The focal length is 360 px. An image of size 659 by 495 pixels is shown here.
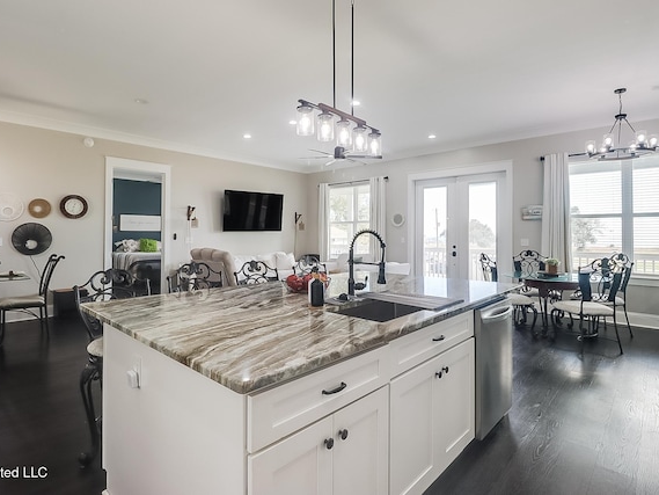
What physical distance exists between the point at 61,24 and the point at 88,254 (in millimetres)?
3600

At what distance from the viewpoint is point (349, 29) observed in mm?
2856

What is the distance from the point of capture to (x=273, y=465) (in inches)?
40.9

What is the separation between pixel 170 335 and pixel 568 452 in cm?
231

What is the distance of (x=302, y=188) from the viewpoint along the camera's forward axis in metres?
8.68

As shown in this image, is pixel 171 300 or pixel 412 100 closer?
pixel 171 300

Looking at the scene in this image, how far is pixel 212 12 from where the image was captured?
2.61 m

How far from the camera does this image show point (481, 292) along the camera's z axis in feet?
7.98

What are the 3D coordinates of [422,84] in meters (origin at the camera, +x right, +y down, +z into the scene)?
(0.98, -1.74, 3.92)

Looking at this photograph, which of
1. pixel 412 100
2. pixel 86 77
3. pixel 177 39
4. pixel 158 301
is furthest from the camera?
pixel 412 100

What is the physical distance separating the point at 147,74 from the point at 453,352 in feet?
12.4

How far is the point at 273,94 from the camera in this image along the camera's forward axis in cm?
417

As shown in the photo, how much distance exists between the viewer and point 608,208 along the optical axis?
5206 millimetres

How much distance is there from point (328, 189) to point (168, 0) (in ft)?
19.2

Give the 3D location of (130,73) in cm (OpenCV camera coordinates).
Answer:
(-200, -174, 357)

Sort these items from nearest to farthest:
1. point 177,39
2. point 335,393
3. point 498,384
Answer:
point 335,393 < point 498,384 < point 177,39

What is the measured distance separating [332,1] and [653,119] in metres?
4.79

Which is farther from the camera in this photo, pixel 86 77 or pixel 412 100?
pixel 412 100

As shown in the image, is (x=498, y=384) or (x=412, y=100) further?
(x=412, y=100)

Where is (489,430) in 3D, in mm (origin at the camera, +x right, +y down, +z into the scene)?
(993, 1143, 2315)

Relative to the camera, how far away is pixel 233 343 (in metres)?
1.29

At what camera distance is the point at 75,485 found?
1.77 m

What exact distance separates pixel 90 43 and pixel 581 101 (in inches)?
205
